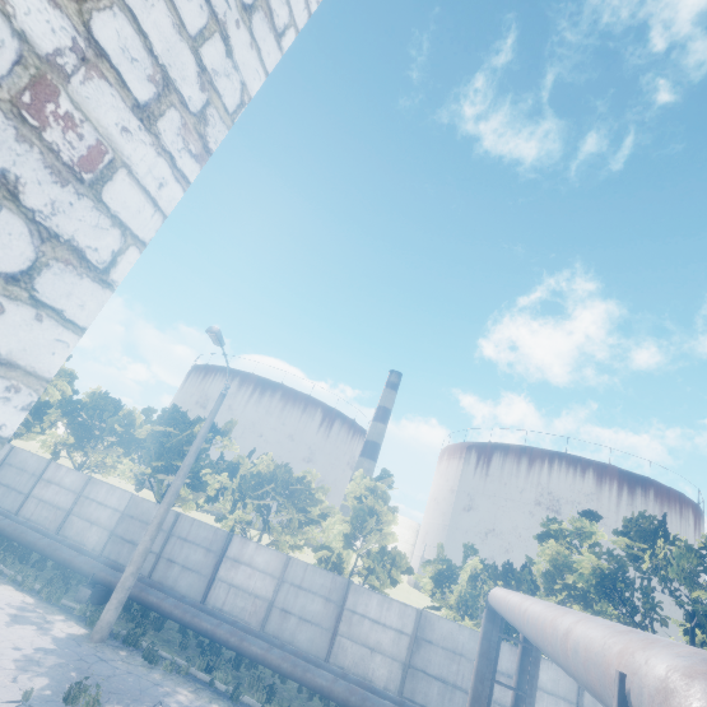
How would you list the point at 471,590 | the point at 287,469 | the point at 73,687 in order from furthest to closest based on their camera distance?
1. the point at 287,469
2. the point at 471,590
3. the point at 73,687

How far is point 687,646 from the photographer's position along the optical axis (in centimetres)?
215

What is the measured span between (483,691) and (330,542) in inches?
466

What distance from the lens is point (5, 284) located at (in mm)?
1604

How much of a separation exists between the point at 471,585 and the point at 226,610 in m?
10.6

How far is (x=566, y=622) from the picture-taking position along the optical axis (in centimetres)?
379

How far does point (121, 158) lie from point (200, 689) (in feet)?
50.9

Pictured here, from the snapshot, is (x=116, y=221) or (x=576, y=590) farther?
(x=576, y=590)

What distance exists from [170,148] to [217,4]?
0.85 metres

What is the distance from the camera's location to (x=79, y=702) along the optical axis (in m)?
9.79

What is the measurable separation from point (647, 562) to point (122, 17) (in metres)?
21.8

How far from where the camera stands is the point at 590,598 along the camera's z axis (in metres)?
19.9

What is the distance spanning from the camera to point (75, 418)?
28.5 meters

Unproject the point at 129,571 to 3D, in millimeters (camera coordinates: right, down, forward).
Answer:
(-7306, 7160, 13854)

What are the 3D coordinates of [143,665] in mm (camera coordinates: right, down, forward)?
(-6275, 9403, 12698)

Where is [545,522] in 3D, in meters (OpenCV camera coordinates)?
(11.02, 9.65, 22.73)

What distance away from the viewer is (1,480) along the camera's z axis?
22.7 meters

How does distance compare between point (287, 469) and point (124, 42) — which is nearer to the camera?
point (124, 42)

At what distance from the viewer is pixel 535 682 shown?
1034 cm

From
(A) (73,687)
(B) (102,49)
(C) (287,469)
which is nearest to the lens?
(B) (102,49)

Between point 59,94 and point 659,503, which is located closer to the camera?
point 59,94

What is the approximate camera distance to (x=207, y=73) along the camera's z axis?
2.24 meters

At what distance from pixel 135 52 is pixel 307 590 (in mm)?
18732
